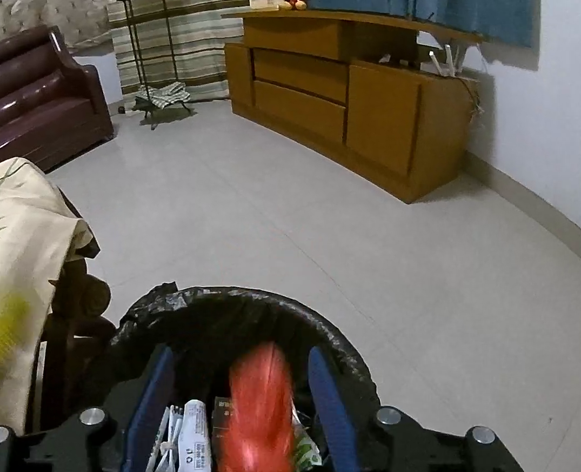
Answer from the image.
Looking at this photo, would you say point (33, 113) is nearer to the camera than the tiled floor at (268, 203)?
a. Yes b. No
b

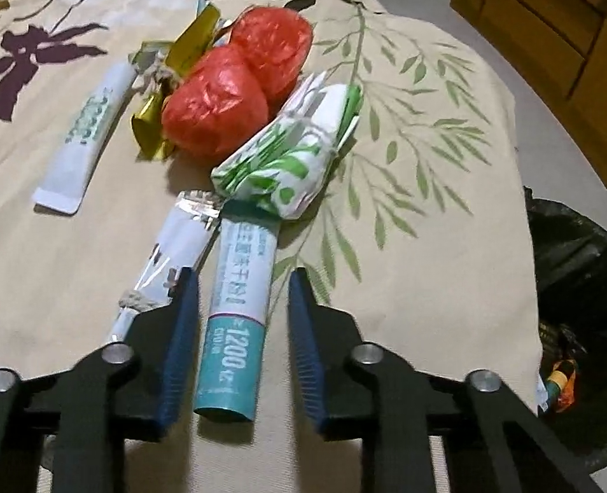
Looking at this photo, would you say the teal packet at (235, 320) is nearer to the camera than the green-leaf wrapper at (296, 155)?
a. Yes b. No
a

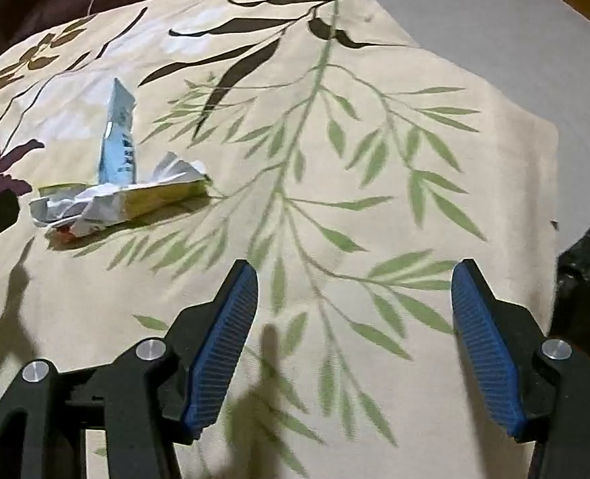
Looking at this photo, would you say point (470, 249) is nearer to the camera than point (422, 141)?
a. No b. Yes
b

